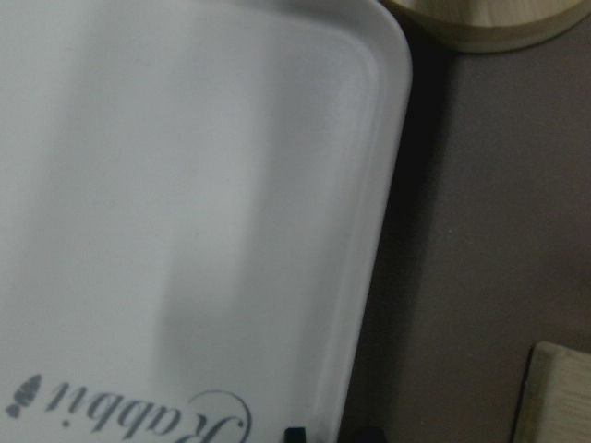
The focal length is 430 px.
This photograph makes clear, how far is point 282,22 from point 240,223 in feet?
0.273

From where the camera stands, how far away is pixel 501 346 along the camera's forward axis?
0.522 feet

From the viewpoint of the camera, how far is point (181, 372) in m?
0.156

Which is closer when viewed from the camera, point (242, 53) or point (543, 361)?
point (543, 361)

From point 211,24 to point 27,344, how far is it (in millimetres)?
141

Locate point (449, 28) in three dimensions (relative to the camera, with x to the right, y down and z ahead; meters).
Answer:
(0.059, -0.074, 0.165)

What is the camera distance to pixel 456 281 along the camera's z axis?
6.38 inches

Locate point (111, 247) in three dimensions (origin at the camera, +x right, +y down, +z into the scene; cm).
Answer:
(-7.0, 1.0, 16.1)

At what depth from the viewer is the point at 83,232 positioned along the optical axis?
162 mm

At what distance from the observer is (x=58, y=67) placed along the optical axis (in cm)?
16.9

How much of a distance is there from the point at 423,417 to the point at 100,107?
0.170 m

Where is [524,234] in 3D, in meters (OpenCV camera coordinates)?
(0.088, 0.006, 0.164)

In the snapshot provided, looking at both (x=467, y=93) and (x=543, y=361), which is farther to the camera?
(x=467, y=93)

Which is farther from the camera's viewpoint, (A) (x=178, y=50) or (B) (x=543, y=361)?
(A) (x=178, y=50)

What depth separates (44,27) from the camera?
17.2 centimetres

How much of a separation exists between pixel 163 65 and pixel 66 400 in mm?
132

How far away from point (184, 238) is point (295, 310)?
0.050m

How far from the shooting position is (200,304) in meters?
0.159

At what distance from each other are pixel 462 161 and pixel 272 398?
115 millimetres

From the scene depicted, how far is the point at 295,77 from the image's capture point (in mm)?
170

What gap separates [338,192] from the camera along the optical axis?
6.45 inches
